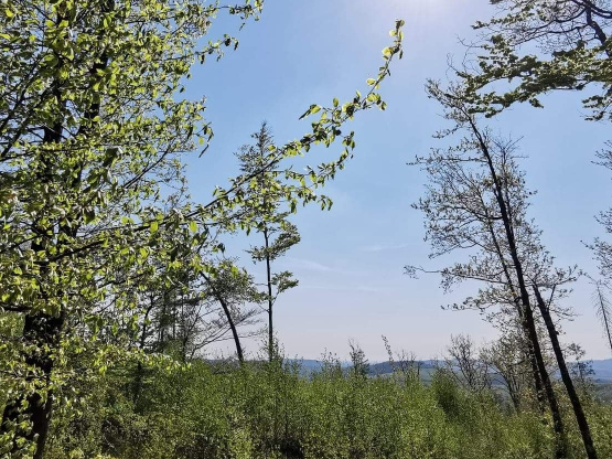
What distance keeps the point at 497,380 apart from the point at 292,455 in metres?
17.1

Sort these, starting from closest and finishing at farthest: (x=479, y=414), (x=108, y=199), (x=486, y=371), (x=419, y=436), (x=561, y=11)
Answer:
(x=108, y=199) < (x=561, y=11) < (x=419, y=436) < (x=479, y=414) < (x=486, y=371)

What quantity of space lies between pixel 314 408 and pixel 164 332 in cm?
843

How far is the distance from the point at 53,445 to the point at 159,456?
479 centimetres

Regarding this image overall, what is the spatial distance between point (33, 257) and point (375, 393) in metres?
16.1

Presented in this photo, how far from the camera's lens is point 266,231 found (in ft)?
11.5

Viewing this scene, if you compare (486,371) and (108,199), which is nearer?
(108,199)

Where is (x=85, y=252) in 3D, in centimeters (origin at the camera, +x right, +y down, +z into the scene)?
(-180, 17, 372)

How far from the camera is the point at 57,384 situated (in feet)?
14.1

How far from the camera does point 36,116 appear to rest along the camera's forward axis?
286 centimetres

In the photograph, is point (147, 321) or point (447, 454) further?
point (447, 454)

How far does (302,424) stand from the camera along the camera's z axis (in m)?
17.2

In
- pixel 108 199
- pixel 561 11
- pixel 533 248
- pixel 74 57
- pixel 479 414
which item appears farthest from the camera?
pixel 479 414

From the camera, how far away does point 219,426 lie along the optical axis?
49.1ft

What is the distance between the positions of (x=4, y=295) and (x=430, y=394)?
19375mm

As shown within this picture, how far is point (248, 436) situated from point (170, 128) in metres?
12.3

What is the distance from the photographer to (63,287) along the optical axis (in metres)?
3.54

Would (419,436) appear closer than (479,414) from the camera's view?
Yes

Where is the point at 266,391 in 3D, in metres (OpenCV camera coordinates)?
(-1.47, 5.51, 16.83)

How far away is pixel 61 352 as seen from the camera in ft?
15.2

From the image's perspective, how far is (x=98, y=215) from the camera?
157 inches

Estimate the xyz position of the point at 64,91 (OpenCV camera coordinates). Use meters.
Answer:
(-1.64, -0.94, 2.97)

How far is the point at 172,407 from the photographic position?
52.0 feet
